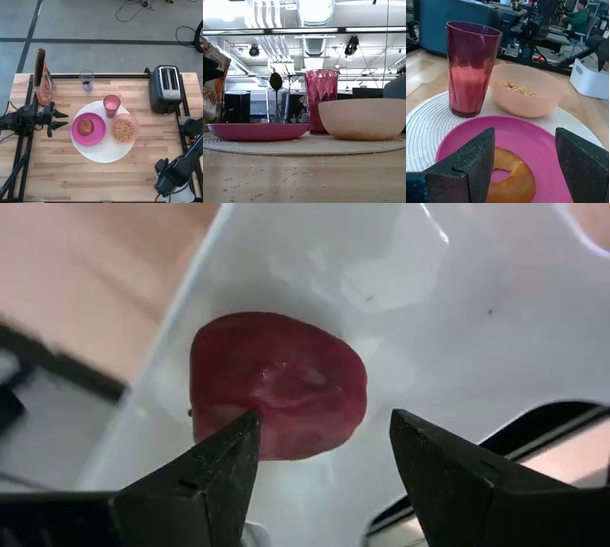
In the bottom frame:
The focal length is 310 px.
**Question:** Up or down from the gripper's aim in the wrist cam: how far to the small dark-red fruit located at (x=277, y=384)?
**Answer:** Up 10mm.

**Question:** What is the remaining forward travel for the fingers to reach the white container located at (x=315, y=281)?
**Answer:** ~59mm.

**Question:** To center the gripper's aim on the white container located at (x=315, y=281), which vertical direction in the camera picture?
**Answer:** Up.

**Question:** Lateral offset direction of the small dark-red fruit located at (x=277, y=384) relative to the TCP: left or right?
**Answer:** Left.

